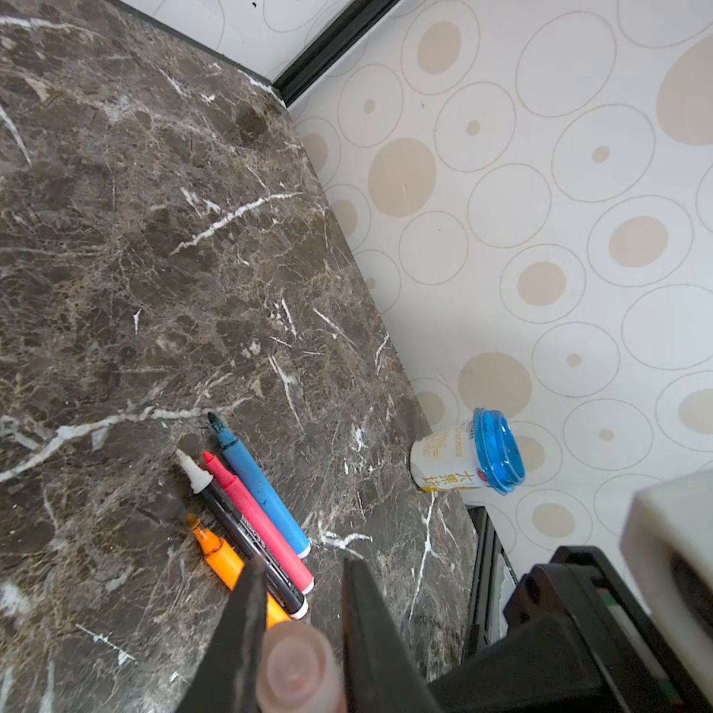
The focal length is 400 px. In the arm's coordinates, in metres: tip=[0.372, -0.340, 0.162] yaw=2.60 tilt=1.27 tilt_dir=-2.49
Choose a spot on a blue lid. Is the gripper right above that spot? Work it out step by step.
Blue lid: pixel (499, 453)
Where the gripper would land: (44, 620)
Offset right in the image ≈ 0.376 m
Offset up in the image ≈ 0.159 m
Image right, in the arm's axes = (cos(yaw), sin(yaw)) = (cos(2.60), sin(2.60)) = (-0.857, 0.516)
Image up, in the arm's axes = (-sin(yaw), cos(yaw)) = (-0.516, -0.857)
Move = offset right * image right + offset up * image up = 0.376 * (-0.857, 0.516) + 0.159 * (-0.516, -0.857) = (-0.404, 0.058) m
Target = tip + move = (0.372, -0.340) + (-0.404, 0.058) = (-0.032, -0.282) m
Length of the move = sqrt((-0.404)^2 + 0.058^2) = 0.408 m
Lined up (within 0.02 m)? 0.408 >= 0.02, so no
